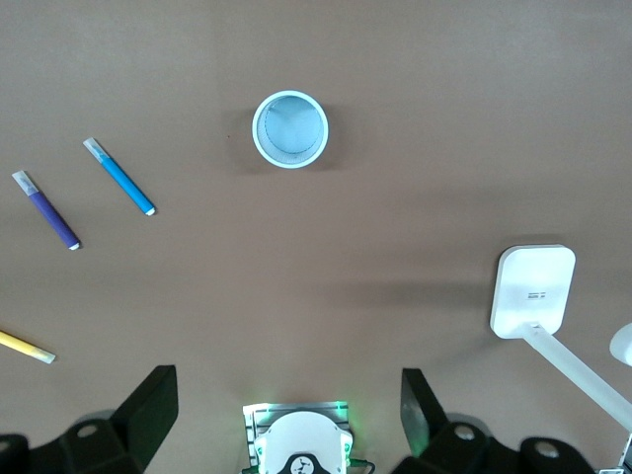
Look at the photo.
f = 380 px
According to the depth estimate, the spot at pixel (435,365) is 69 cm from the camera.
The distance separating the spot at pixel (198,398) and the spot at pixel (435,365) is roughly 44 cm.
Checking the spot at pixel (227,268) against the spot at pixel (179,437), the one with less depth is the spot at pixel (227,268).
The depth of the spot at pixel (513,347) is 68 cm.
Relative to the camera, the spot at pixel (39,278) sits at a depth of 61 cm.
